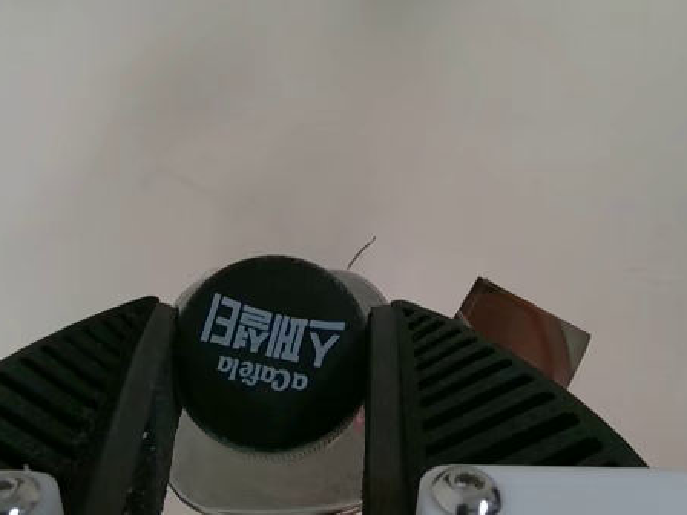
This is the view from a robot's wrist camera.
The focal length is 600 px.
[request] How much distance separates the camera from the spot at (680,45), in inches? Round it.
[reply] 14 inches
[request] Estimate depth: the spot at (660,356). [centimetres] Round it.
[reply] 29 centimetres
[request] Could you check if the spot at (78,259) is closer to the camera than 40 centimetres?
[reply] yes
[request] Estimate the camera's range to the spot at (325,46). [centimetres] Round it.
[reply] 35 centimetres
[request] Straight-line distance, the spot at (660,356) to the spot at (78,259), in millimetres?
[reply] 289 millimetres
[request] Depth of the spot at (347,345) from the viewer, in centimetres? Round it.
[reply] 11 centimetres
